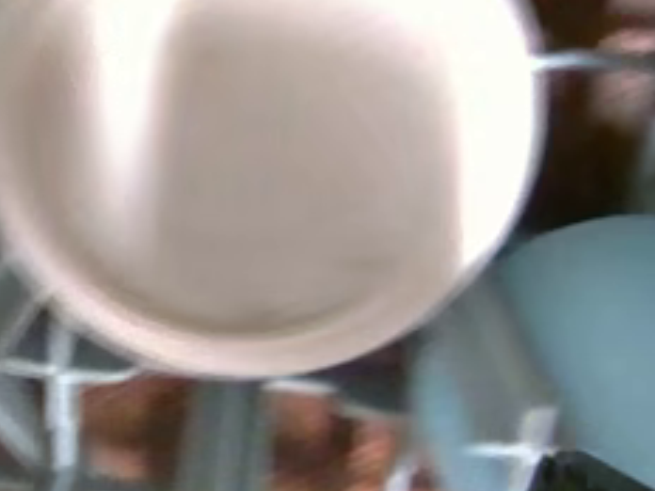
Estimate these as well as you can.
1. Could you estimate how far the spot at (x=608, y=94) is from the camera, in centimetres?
19.7 cm
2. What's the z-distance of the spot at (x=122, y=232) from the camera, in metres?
0.092 m
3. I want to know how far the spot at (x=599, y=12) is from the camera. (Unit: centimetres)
19.0 cm
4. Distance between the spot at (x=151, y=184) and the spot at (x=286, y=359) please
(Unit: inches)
0.9 in
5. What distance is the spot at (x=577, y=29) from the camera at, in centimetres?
19.2 cm
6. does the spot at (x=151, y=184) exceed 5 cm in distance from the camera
Yes
